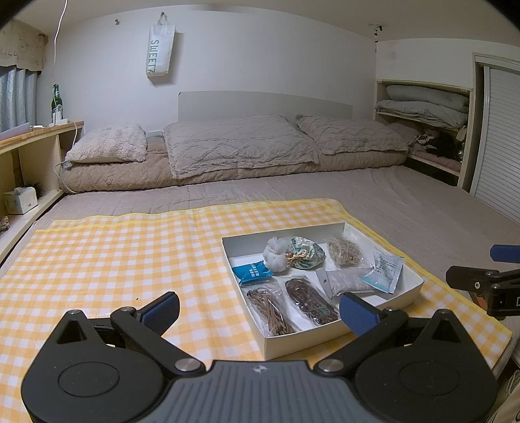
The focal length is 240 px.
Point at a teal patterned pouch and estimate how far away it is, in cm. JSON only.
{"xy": [307, 252], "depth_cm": 47.8}
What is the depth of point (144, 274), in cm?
45.4
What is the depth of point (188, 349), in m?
0.30
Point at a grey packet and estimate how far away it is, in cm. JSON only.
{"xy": [341, 281], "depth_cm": 40.9}
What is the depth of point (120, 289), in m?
0.40
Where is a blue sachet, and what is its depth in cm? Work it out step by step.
Position in the image: (253, 273)
Edges: (235, 276), (266, 267)
Apparent size = √((266 − 235)² + (276 − 267)²) = 32 px
Physical size ≈ 6.1 cm
Distance = focal length × physical size / apparent size = 240 × 6.1 / 32 = 45.8 cm
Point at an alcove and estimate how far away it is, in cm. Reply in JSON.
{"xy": [426, 107], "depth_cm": 106.7}
